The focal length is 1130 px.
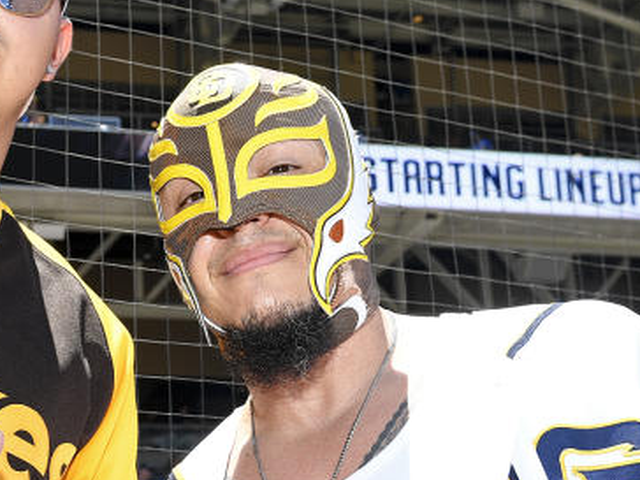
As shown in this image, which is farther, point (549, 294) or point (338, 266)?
point (549, 294)

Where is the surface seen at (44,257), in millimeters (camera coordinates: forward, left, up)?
(2108, 524, -31)

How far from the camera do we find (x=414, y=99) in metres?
18.1

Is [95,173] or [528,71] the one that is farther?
[528,71]

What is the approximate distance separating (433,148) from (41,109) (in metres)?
4.90

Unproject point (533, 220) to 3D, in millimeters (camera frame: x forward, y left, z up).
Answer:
(16187, -2854, 233)

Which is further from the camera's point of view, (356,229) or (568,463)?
(356,229)

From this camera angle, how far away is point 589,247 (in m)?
16.6

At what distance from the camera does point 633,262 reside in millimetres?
18905

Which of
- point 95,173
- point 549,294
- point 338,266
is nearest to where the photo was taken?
point 338,266

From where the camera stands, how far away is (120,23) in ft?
57.2

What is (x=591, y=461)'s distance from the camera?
1.82m

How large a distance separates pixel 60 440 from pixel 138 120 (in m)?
13.0

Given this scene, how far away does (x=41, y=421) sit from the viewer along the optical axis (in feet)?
6.11

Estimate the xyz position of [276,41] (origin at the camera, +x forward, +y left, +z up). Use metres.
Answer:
(17.81, 0.70, 3.05)

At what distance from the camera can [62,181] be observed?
523 inches

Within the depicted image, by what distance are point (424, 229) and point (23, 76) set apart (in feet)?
45.0

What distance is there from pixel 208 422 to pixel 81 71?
19.3 feet

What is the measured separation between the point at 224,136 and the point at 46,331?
55 centimetres

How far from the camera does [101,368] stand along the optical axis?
2.04 m

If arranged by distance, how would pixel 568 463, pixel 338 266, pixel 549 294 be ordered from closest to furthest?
pixel 568 463
pixel 338 266
pixel 549 294

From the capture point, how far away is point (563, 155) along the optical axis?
15840mm

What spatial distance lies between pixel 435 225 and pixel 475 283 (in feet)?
6.68
